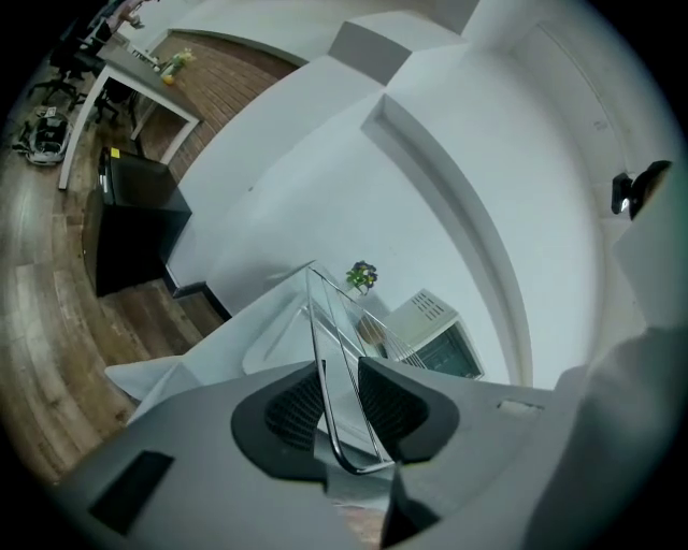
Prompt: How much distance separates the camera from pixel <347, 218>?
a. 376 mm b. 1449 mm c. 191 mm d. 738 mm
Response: d. 738 mm

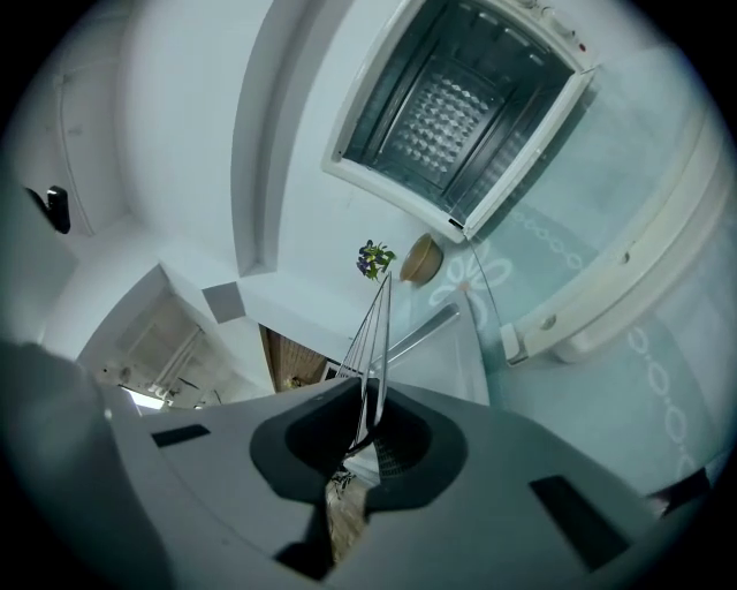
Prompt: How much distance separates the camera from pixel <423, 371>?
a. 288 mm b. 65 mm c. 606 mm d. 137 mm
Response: a. 288 mm

